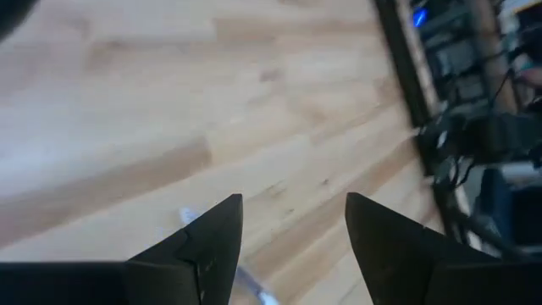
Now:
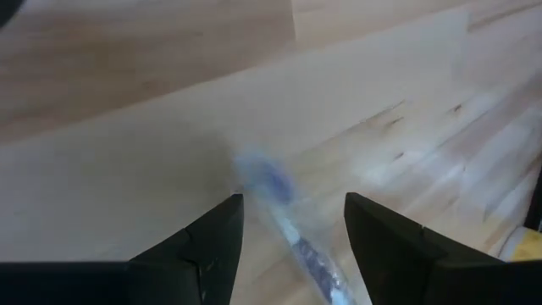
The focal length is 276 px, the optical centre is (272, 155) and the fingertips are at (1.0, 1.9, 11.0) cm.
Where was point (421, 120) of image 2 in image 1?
[299, 190]
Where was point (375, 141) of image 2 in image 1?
[269, 204]
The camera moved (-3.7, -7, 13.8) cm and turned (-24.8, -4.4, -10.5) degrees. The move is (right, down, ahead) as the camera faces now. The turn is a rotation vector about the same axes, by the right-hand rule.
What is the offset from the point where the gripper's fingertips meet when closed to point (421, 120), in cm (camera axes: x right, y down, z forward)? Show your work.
Match in image 1: (299, 190)
Lens distortion: small
With the camera's turn undone = (299, 190) rotated by (24.8, 4.4, 10.5) degrees = (326, 75)
Parallax in x = 326 - 421 = -95 px
Pixels from centre = 326 - 272 = 54 px
Depth = (focal length × move right - pixels from centre × move ahead) / parallax = (276 × (-3.7) - 54 × 13.8) / (-95) = (-1021.2 - 745.2) / (-95) = -1766.4 / (-95) = 18.6 cm
Right of the camera = (x - centre x) × depth / focal length = (421 - 272) × 18.6 / 276 = 10.0 cm
Down from the camera = (y - centre y) × depth / focal length = (120 - 155) × 18.6 / 276 = -2.4 cm
From the fingertips = (right, down, depth) - fingertips = (10.0, -2.4, 18.6) - (1.0, 1.9, 11.0) = (9.0, -4.3, 7.6) cm
Would the fingertips close on that exact spot? no
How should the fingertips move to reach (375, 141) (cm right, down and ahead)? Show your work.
Match in image 1: (269, 204)
Lens distortion: small
With the camera's turn undone = (269, 204) rotated by (24.8, 4.4, 10.5) degrees = (293, 84)
Parallax in x = 293 - 375 = -82 px
Pixels from centre = 293 - 272 = 21 px
Depth = (focal length × move right - pixels from centre × move ahead) / parallax = (276 × (-3.7) - 21 × 13.8) / (-82) = (-1021.2 - 289.8) / (-82) = -1311 / (-82) = 16.0 cm
Right of the camera = (x - centre x) × depth / focal length = (375 - 272) × 16.0 / 276 = 6.0 cm
Down from the camera = (y - centre y) × depth / focal length = (141 - 155) × 16.0 / 276 = -0.8 cm
From the fingertips = (right, down, depth) - fingertips = (6.0, -0.8, 16.0) - (1.0, 1.9, 11.0) = (5.0, -2.7, 5.0) cm
Would the fingertips close on that exact spot? no
